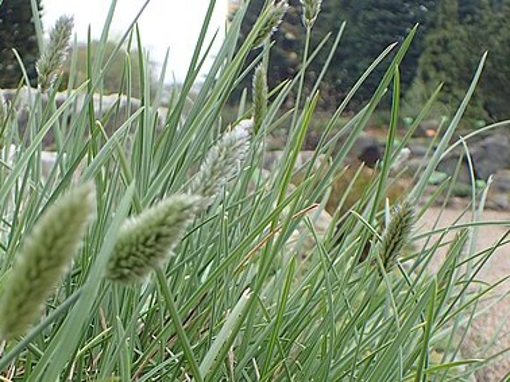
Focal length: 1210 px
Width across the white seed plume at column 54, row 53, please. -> 1 cm
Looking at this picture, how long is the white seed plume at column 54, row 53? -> 4 cm
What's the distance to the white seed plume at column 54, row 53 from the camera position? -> 59 cm
